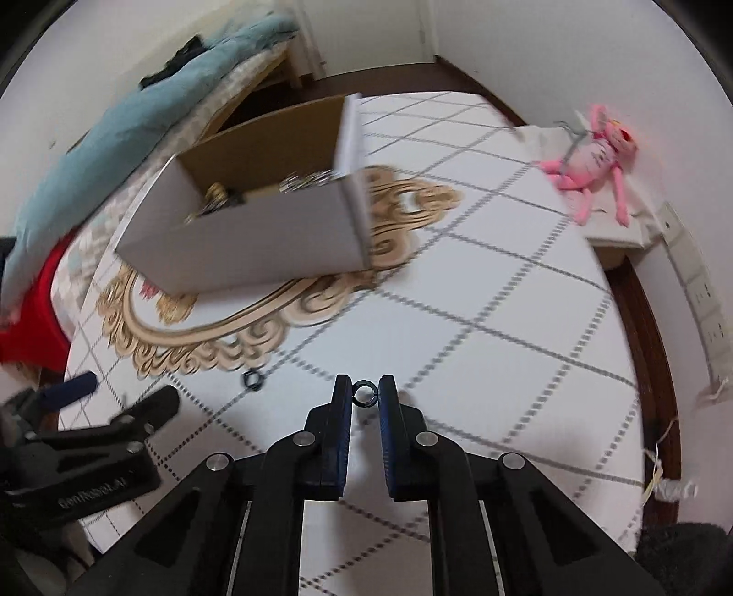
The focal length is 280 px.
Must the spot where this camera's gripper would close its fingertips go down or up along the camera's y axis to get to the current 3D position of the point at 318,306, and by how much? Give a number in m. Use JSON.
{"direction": "up", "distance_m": 0.040}

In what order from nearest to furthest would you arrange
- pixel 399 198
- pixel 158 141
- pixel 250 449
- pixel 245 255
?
pixel 250 449 < pixel 245 255 < pixel 399 198 < pixel 158 141

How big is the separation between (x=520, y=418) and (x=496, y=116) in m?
0.32

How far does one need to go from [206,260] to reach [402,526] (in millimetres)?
187

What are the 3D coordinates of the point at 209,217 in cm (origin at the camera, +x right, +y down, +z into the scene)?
(-8.0, -4.9, 12.4)

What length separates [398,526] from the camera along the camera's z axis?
0.11 m

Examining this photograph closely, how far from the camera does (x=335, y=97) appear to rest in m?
0.17

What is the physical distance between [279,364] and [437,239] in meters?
0.13

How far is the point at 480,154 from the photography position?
211 millimetres

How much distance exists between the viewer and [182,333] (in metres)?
0.18

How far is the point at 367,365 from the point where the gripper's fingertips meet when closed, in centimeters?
2.0

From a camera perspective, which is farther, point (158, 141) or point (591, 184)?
point (591, 184)

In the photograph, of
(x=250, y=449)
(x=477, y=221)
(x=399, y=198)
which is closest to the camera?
(x=250, y=449)

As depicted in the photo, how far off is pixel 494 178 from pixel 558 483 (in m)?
0.22

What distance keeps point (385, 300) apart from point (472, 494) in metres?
0.12

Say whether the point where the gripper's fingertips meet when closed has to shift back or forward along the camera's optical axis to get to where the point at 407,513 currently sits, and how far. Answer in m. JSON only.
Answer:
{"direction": "back", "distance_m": 0.019}

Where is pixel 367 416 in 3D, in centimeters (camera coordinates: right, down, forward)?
(0.1, 5.3, 13.6)

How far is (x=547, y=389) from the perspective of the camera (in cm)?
12.2

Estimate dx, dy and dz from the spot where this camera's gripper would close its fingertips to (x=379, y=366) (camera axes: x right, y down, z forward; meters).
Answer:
(0.006, -0.008, 0.017)

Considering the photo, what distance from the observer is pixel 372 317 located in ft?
0.52

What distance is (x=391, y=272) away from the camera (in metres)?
0.17

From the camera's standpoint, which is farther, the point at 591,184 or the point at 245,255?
the point at 591,184

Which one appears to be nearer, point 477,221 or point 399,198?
point 477,221

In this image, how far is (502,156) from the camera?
207 millimetres

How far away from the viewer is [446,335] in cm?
14.7

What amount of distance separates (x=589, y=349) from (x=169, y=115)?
0.80 metres

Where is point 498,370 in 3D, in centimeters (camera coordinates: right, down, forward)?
(7.0, 3.1, 13.3)
